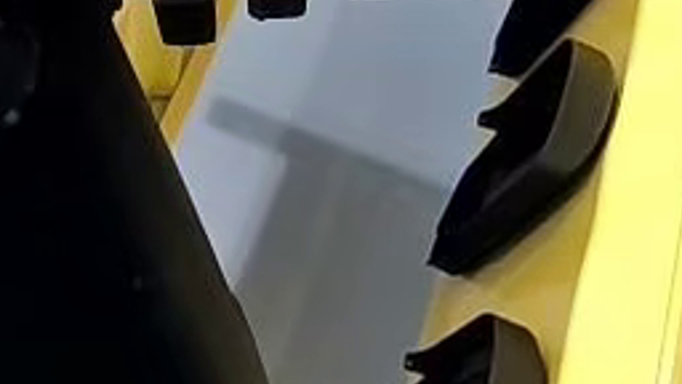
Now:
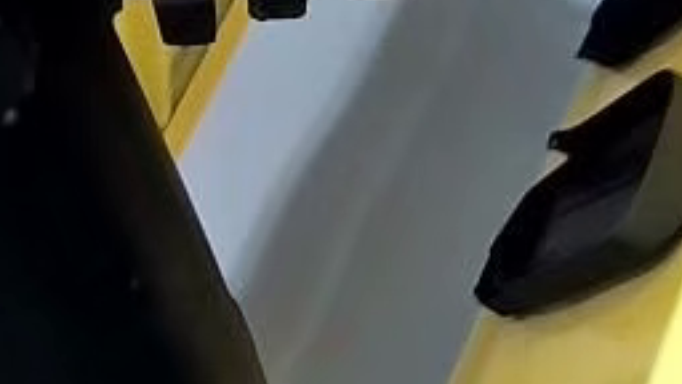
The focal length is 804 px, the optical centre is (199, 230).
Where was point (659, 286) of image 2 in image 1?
out of view
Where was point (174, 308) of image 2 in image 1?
on the gripper
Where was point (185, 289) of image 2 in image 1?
on the gripper
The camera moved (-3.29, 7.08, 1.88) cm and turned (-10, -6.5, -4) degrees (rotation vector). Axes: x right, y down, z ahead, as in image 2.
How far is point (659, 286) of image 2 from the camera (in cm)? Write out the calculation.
Same point in image 1: out of view, so can't triangulate
Estimated depth ≈ 46.6 cm
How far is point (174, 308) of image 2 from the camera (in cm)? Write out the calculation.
Same point in image 1: it moves with the camera, so can't triangulate
Estimated depth ≈ 6.5 cm
